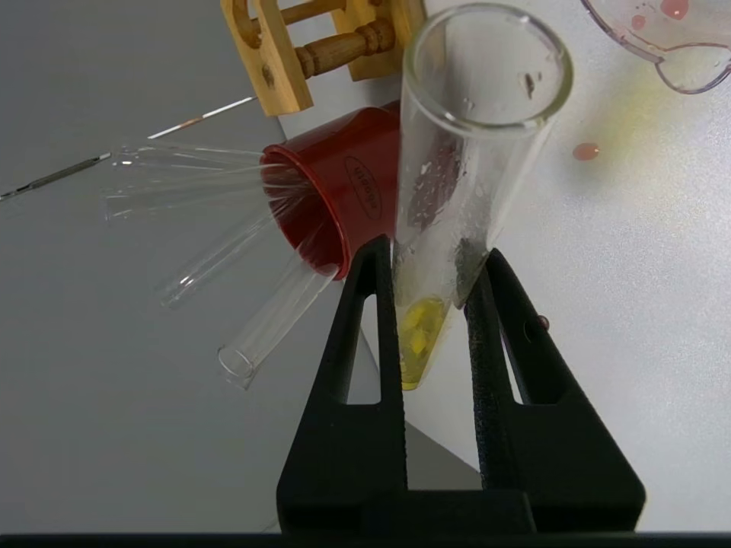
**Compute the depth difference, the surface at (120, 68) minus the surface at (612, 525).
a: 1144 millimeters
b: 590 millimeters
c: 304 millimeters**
c

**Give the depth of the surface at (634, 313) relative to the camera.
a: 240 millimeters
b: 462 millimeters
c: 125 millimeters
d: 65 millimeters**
a

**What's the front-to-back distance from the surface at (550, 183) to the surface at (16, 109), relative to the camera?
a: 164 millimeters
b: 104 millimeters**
b

